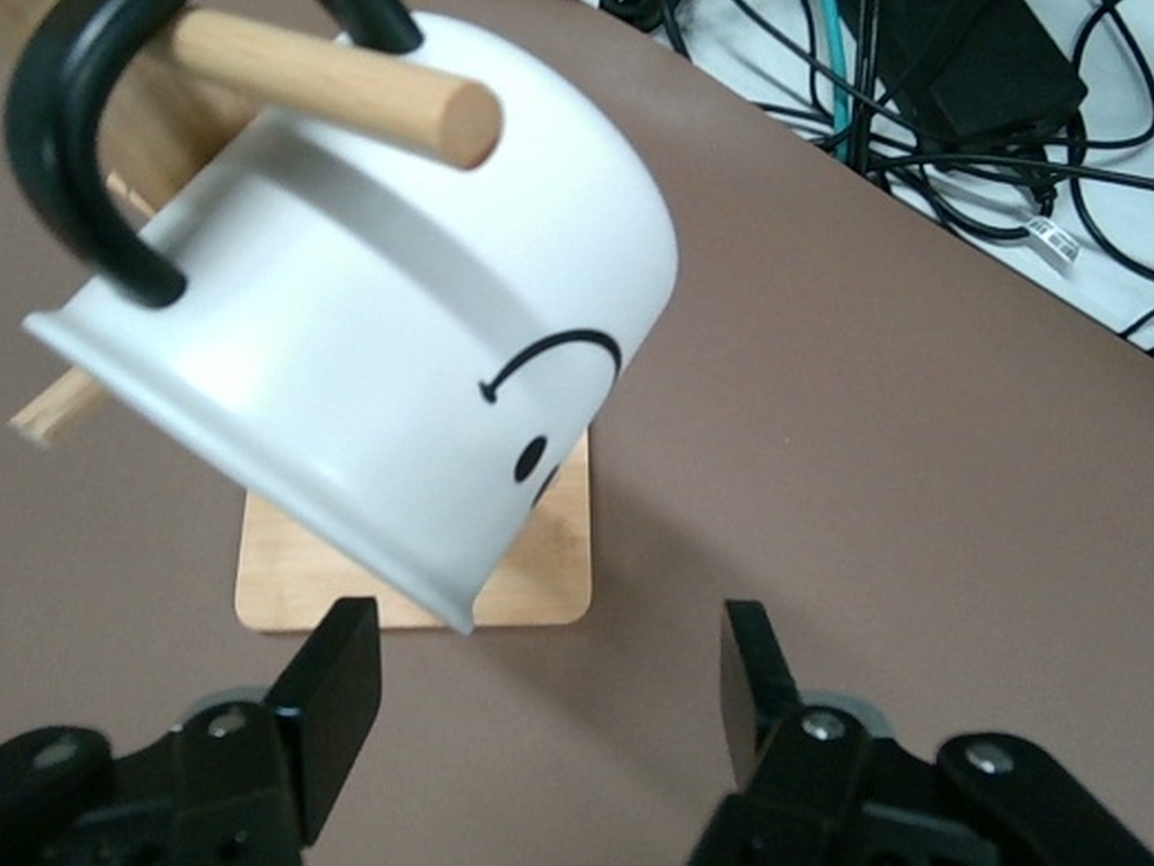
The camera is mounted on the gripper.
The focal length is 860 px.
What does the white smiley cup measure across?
It measures about 10.2 cm.
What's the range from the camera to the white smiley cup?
Around 13.0 cm.
